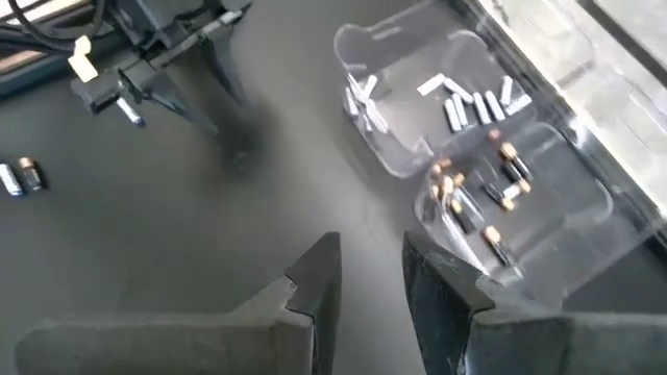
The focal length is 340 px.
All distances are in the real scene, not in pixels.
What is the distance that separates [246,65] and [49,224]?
30.7 centimetres

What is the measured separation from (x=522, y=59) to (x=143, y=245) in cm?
54.1

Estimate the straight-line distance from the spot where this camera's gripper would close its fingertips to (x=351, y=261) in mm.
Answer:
287

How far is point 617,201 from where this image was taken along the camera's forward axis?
41.6 cm

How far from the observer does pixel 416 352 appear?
1.194 ft

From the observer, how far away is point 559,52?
46.0cm

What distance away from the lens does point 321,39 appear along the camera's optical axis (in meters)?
0.476

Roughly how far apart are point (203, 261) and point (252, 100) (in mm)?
213

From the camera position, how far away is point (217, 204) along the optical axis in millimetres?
404

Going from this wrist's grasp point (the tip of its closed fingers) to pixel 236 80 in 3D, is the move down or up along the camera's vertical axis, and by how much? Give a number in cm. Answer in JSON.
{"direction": "up", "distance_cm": 12.8}

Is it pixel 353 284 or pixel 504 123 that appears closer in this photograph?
pixel 353 284

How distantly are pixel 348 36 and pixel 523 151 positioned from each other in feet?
0.925

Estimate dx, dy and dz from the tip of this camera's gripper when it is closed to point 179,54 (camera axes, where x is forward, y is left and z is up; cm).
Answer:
(19.9, 15.4, 14.3)

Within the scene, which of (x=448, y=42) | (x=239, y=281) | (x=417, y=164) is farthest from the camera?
(x=448, y=42)

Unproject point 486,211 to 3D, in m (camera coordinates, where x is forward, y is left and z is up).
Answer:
(0.409, -0.180, -0.026)

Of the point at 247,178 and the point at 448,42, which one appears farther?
the point at 448,42

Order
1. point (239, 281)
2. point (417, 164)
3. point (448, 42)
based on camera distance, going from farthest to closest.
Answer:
point (448, 42) > point (417, 164) > point (239, 281)

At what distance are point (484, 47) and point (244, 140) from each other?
35.6 centimetres

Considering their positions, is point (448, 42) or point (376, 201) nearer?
point (376, 201)

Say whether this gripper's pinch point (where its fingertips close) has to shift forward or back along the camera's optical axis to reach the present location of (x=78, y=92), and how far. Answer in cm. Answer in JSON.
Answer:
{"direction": "forward", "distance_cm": 15.1}

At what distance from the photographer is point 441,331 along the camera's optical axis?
7.4cm

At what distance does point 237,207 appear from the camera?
40.3cm

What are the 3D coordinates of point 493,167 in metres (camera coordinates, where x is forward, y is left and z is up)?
(0.425, -0.197, 0.029)

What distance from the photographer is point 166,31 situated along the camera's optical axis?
28.6 cm

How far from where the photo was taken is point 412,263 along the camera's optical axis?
3.60 inches

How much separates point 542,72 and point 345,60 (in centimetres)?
26.8

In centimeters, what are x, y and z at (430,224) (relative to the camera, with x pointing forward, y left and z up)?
(40.0, -11.1, -4.0)
